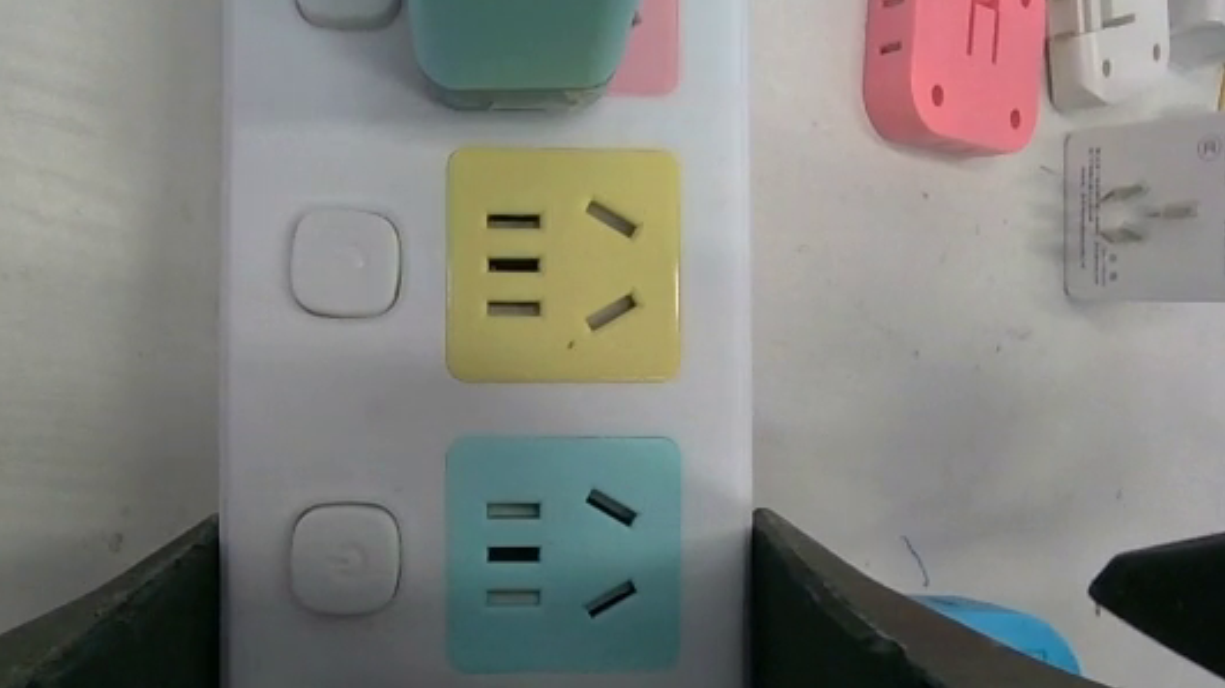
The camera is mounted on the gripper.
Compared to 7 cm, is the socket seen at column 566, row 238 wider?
no

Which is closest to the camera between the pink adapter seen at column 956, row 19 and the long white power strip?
long white power strip

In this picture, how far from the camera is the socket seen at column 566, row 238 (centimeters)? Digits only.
12.7

